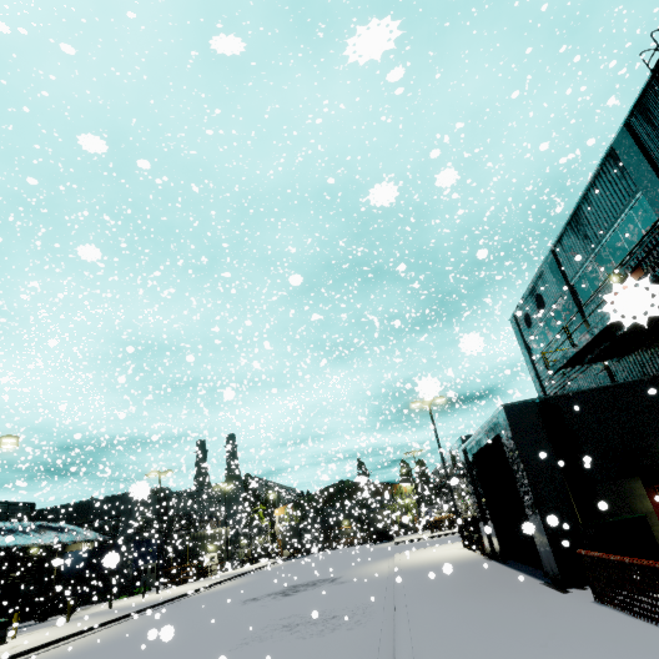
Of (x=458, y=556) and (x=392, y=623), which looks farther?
(x=458, y=556)

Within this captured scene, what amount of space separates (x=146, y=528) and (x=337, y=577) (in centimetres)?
3264

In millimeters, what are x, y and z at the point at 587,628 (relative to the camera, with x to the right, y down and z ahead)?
(4614, 5354, 6631)

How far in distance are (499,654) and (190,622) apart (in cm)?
1590

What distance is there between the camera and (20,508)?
4280 cm

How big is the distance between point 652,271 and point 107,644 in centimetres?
2349

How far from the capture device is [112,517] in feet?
143

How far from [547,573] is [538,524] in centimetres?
196

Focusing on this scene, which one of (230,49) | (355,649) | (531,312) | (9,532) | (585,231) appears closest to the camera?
(230,49)

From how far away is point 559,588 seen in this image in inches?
383

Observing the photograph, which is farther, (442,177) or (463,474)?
(463,474)

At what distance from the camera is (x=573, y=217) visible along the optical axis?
67.3ft

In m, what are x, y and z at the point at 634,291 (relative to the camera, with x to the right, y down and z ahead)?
(1.03, -0.12, 1.32)

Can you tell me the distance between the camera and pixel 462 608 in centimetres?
957

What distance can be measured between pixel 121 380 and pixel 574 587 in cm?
1150

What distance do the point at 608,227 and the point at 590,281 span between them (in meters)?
3.12

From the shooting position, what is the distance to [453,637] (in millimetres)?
7523

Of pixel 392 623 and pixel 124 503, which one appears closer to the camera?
pixel 392 623

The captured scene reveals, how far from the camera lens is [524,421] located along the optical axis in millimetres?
11465

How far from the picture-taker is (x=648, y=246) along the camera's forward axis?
1575cm

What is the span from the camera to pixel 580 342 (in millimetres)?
16023

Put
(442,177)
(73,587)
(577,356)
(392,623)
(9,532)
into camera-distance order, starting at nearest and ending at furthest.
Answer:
(442,177) → (392,623) → (577,356) → (9,532) → (73,587)

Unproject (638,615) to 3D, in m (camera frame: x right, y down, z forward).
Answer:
(5.64, 5.23, 6.75)
